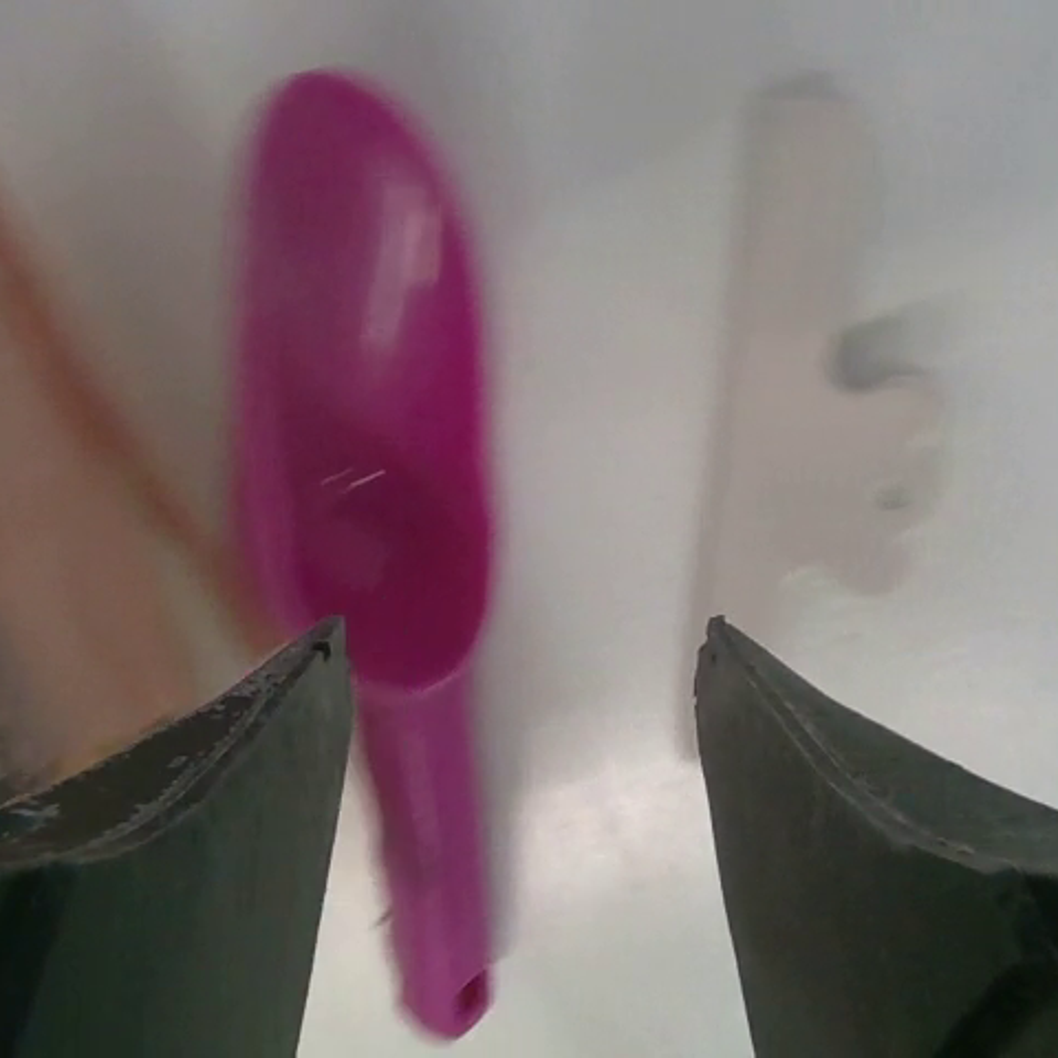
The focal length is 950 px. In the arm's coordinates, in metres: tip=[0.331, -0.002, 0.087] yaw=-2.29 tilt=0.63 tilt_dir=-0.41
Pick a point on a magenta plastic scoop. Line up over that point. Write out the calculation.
Magenta plastic scoop: at (360, 446)
Spot straight below the gripper: (600, 503)
Error right in the picture ≈ -0.043 m
Error up in the picture ≈ 0.020 m
Picture right, in the arm's axes = (cos(yaw), sin(yaw)) = (cos(-2.29), sin(-2.29)) = (-0.659, -0.752)
Picture up, in the arm's axes = (-sin(yaw), cos(yaw)) = (0.752, -0.659)
Move = error right · picture right + error up · picture up = -0.043 · (-0.659, -0.752) + 0.020 · (0.752, -0.659) = (0.043, 0.019) m
Goal = tip + move = (0.331, -0.002) + (0.043, 0.019) = (0.374, 0.017) m
Length of the move = √(0.043² + 0.019²) = 0.047 m
Lined up before moving (within 0.02 m)? 0.047 ≥ 0.02, so no
